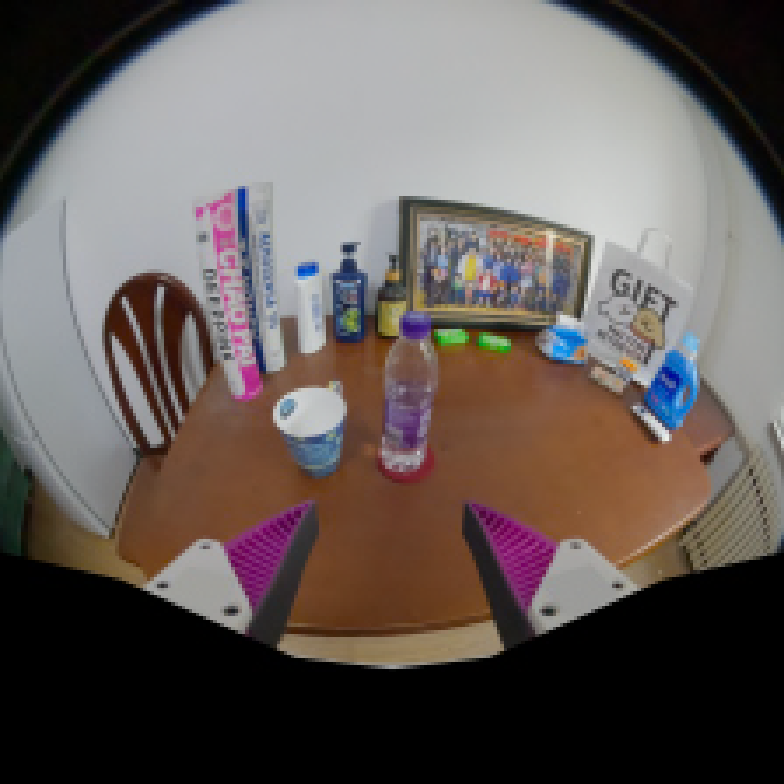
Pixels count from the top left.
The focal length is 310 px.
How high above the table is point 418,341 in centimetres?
21.3 cm
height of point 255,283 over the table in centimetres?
20.0 cm
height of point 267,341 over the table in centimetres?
7.6 cm
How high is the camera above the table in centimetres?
36.4 cm
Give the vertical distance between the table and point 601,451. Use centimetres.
0.0 cm
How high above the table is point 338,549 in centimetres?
0.0 cm
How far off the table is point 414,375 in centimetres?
17.8 cm
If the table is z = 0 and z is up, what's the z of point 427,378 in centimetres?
17.3 cm
